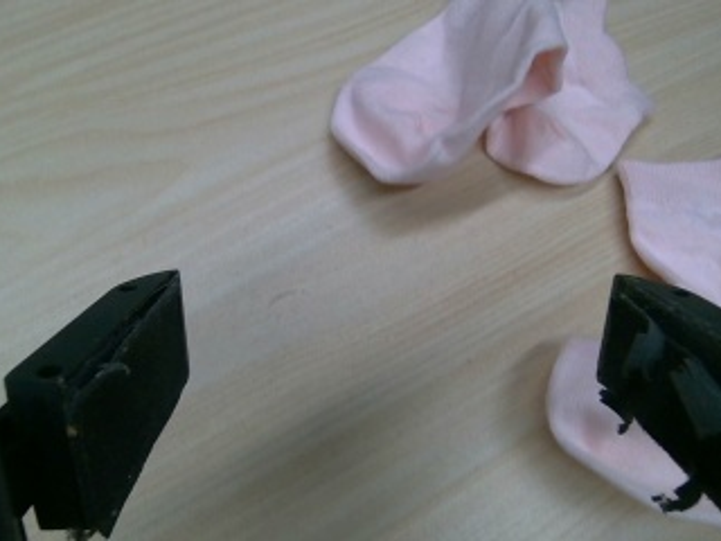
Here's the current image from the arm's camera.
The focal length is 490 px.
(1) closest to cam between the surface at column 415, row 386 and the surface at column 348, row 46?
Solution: The surface at column 415, row 386
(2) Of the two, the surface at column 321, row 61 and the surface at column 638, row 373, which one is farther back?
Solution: The surface at column 321, row 61
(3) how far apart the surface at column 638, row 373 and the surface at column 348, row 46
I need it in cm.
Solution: 16.6 cm
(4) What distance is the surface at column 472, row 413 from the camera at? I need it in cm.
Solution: 14.9 cm
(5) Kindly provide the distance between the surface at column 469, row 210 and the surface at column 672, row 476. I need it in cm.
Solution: 9.9 cm
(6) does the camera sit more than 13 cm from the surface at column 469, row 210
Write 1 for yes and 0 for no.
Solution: 1
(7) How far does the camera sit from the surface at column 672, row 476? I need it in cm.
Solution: 13.3 cm
